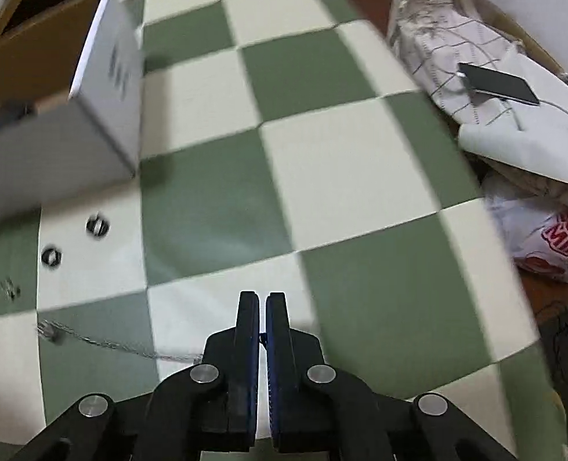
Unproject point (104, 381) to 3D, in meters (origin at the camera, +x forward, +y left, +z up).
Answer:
(0.150, 0.088, -0.077)

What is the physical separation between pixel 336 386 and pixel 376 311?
84 millimetres

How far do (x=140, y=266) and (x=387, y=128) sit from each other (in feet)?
0.508

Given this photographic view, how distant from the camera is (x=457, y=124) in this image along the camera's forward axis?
21.23 inches

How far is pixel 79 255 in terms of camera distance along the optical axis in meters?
0.179

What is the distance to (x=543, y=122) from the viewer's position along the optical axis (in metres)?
0.447

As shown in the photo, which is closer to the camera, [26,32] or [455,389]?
[455,389]

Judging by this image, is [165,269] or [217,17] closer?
[165,269]

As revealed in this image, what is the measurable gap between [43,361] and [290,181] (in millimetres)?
170

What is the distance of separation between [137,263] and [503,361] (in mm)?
188

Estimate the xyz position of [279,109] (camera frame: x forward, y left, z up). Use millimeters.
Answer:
(205, 2, 72)

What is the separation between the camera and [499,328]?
143 mm

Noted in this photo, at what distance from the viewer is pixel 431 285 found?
156 mm

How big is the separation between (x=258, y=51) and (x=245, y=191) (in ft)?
0.377

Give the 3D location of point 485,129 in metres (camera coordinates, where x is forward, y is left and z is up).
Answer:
(0.468, -0.310, 0.149)

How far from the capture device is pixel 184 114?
0.212 m

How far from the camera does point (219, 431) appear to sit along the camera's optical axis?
67 millimetres

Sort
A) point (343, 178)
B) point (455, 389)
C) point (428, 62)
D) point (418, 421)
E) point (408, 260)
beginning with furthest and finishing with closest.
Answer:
point (428, 62) > point (343, 178) > point (408, 260) > point (455, 389) > point (418, 421)

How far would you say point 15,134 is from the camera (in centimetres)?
13.7

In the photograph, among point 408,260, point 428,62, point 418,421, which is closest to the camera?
point 418,421

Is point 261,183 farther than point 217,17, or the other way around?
point 217,17

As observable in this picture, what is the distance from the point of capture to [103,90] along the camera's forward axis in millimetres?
158

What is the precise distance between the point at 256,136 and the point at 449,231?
117mm
